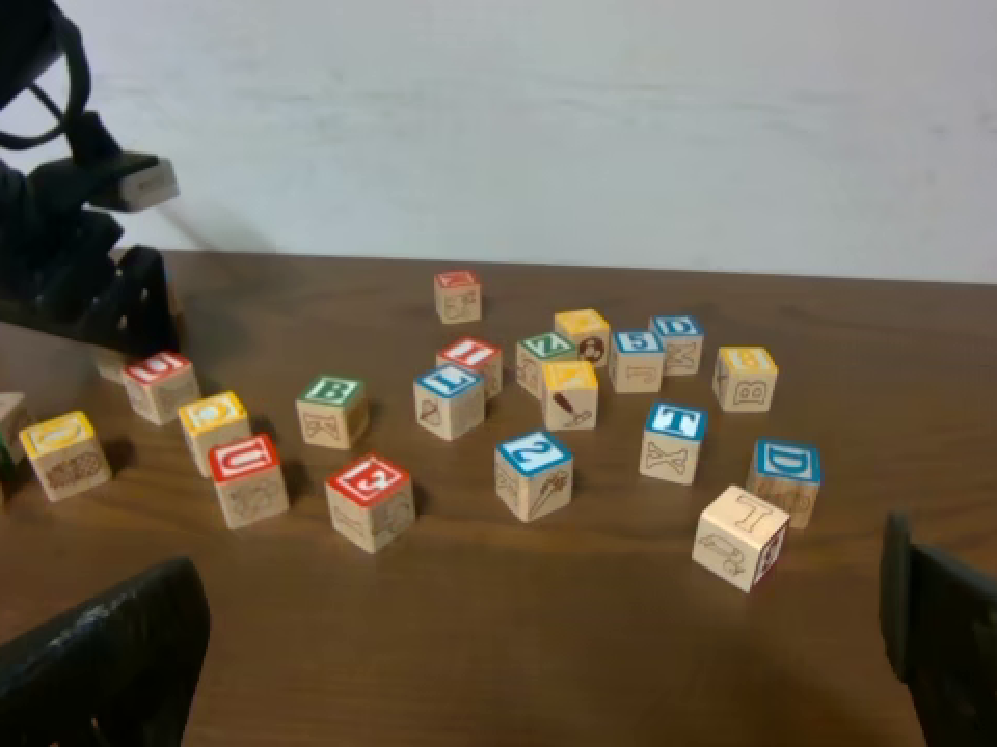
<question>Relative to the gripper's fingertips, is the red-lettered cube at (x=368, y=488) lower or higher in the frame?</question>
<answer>higher</answer>
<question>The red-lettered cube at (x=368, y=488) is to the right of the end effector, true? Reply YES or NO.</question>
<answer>NO</answer>
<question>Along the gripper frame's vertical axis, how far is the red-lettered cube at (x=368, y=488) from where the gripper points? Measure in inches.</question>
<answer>down by 4.3in</answer>
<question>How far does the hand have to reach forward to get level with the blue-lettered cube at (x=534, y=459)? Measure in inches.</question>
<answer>8.4in</answer>
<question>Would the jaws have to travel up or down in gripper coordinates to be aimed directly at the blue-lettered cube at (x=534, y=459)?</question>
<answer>down</answer>
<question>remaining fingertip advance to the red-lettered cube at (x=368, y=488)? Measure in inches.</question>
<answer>7.5in</answer>
